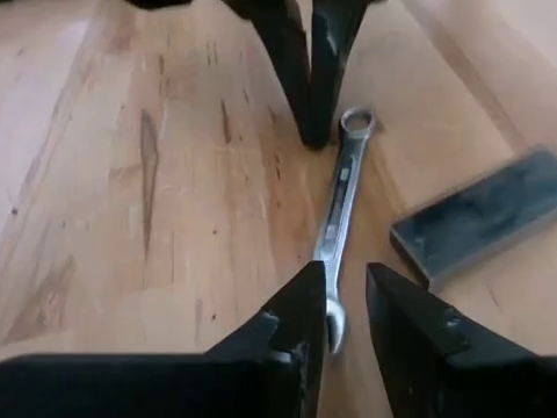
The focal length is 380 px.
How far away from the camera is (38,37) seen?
31.6 centimetres

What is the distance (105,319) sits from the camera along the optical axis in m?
0.141

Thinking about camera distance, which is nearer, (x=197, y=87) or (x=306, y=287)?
(x=306, y=287)

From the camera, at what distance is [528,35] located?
0.610 ft

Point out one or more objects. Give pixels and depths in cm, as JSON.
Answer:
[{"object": "silver wrench", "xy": [341, 209], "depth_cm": 14.4}]

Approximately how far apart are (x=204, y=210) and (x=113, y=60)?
0.166m

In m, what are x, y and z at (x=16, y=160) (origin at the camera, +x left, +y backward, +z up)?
(0.140, -0.216, 0.026)

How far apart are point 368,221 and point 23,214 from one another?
160 mm

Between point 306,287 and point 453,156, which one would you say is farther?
point 453,156

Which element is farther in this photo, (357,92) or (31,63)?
(31,63)

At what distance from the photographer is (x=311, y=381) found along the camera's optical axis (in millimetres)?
67

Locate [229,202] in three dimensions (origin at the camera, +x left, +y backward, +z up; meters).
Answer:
(0.020, -0.162, 0.003)

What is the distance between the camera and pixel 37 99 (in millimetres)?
254

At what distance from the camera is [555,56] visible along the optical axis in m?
0.171

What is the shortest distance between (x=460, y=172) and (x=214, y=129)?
120mm

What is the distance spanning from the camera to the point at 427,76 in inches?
7.24

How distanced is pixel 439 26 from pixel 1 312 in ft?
0.827

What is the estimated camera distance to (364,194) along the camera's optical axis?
14.7cm
